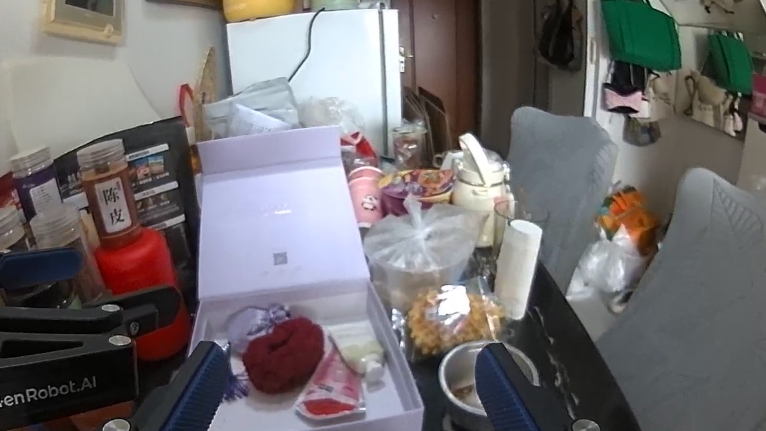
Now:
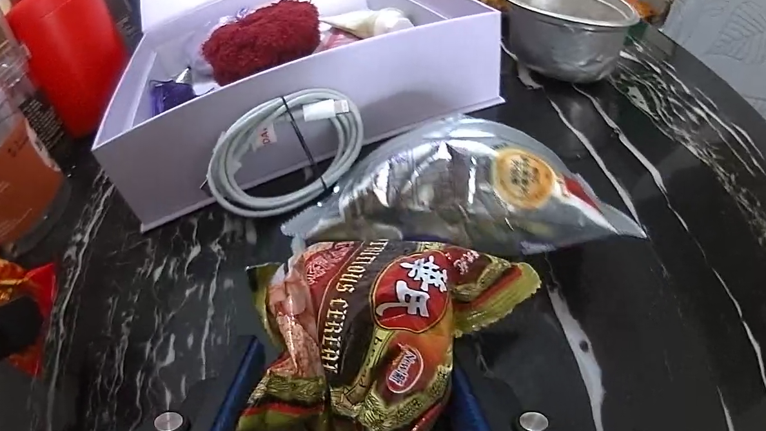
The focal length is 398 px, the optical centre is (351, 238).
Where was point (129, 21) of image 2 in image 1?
[187, 266]
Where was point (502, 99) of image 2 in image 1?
out of view
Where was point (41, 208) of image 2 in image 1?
hidden
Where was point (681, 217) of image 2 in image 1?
out of view
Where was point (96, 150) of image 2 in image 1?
out of view
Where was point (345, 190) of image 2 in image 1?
out of view
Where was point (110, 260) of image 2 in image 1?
out of view
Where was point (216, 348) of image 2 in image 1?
out of view
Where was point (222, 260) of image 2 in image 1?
out of view
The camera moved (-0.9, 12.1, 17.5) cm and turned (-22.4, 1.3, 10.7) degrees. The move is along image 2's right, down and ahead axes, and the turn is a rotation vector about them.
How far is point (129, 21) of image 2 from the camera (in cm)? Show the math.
Same point in image 1: (187, 266)
Lens distortion: too large to triangulate
Estimated depth ≈ 35.1 cm
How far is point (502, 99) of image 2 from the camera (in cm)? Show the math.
Same point in image 1: out of view, so can't triangulate
Estimated depth ≈ 21.6 cm
